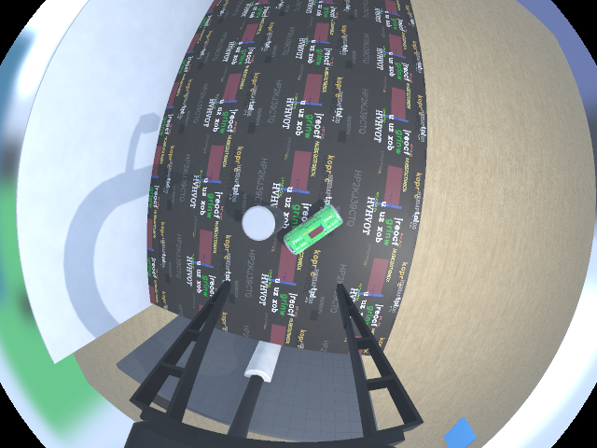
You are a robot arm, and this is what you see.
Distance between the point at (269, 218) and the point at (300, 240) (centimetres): 10.0
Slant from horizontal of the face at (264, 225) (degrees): 0
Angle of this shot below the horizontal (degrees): 83
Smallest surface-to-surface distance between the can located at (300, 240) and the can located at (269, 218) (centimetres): 1.6
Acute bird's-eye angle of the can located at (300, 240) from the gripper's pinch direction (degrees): 36
